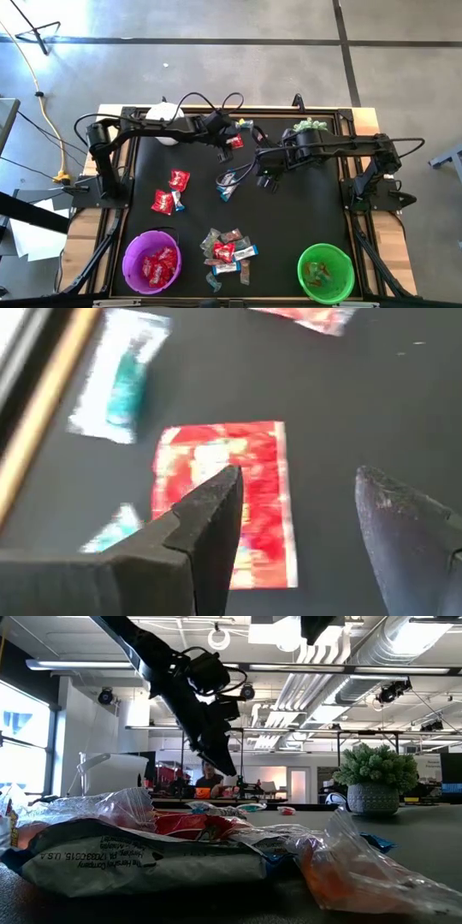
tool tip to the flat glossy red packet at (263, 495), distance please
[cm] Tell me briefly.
Approximately 7.5 cm.
